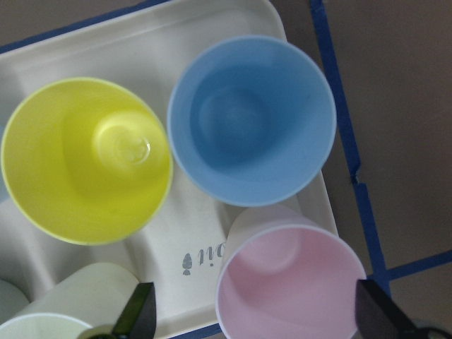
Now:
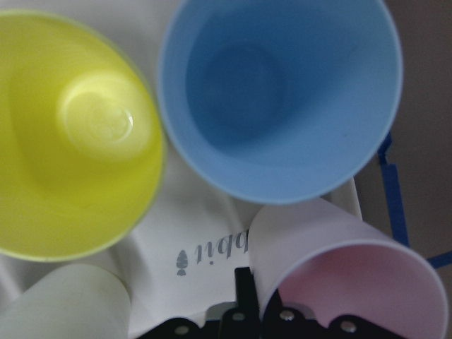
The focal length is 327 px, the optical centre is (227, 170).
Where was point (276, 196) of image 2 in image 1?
[250, 201]
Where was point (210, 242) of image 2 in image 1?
[210, 247]
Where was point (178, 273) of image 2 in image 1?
[183, 273]
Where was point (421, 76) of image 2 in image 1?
[382, 111]
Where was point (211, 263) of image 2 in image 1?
[211, 265]
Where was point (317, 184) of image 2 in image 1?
[280, 193]
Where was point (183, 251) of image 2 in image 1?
[188, 254]
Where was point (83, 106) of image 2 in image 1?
[113, 136]
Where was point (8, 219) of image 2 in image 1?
[60, 216]
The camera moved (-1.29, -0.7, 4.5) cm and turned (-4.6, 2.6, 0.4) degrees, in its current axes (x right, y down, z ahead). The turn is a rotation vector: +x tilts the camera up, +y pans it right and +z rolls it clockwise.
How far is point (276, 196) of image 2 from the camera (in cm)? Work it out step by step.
In image 1: (250, 201)
Lens distortion: small
Without the rotation = (250, 201) rotated by (4.6, -2.6, -0.4) degrees = (235, 175)
Disparity in x = 235 - 276 = -41 px
Pixels from centre = 235 - 227 = 8 px
Depth = (focal length * move right - pixels from centre * move ahead) / disparity = (327 * (-1.29) - 8 * 4.5) / (-41) = (-421.83 - 36) / (-41) = -457.83 / (-41) = 11.2 cm
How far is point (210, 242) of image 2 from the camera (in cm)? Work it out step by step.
In image 1: (210, 247)
Lens distortion: small
Without the rotation = (210, 247) rotated by (4.6, -2.6, -0.4) degrees = (196, 220)
Disparity in y = 220 - 242 = -22 px
Pixels from centre = 220 - 170 = 50 px
Depth = (focal length * move down - pixels from centre * move ahead) / disparity = (327 * (-0.7) - 50 * 4.5) / (-22) = (-228.9 - 225) / (-22) = -453.9 / (-22) = 20.6 cm
